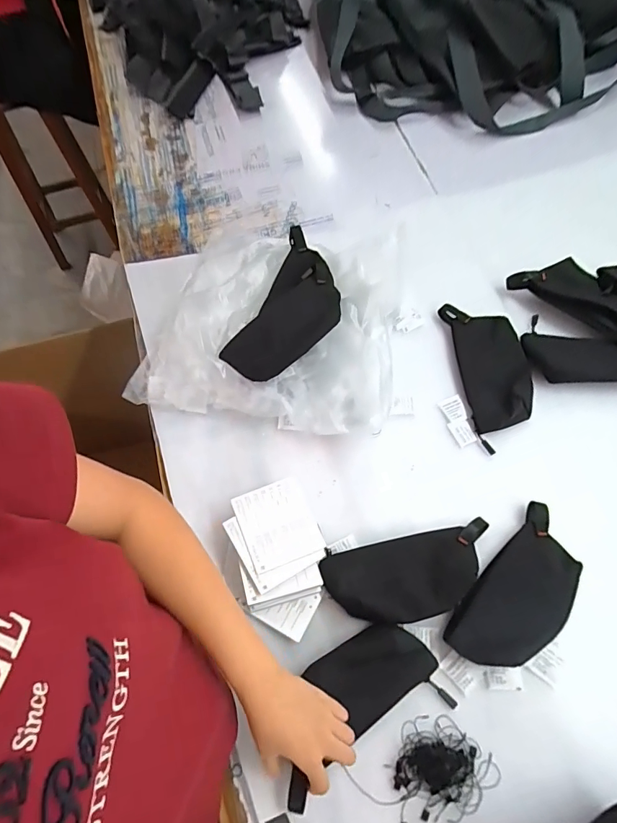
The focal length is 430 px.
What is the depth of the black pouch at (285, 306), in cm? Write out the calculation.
Endpoints: (319, 253), (248, 379)
Physical size ≈ 21.8 cm
Size in the image = sqrt((319 - 248)^2 + (379 - 253)^2) = 145 px
Distance from the camera = focal length * physical size / size in the image = 430 * 21.8 / 145 = 64.6 cm
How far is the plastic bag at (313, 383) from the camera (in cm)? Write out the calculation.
Endpoints: (123, 390), (393, 390)
Physical size ≈ 41.3 cm
Size in the image = 393 - 123 = 270 px
Distance from the camera = focal length * physical size / size in the image = 430 * 41.3 / 270 = 65.8 cm
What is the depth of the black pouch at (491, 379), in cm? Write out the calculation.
Endpoints: (449, 304), (490, 433)
Physical size ≈ 20.2 cm
Size in the image = sqrt((490 - 449)^2 + (433 - 304)^2) = 135 px
Distance from the camera = focal length * physical size / size in the image = 430 * 20.2 / 135 = 64.3 cm
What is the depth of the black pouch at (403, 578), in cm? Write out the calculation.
Endpoints: (318, 566), (488, 525)
Physical size ≈ 21.4 cm
Size in the image = sqrt((488 - 318)^2 + (566 - 525)^2) = 175 px
Distance from the camera = focal length * physical size / size in the image = 430 * 21.4 / 175 = 52.6 cm
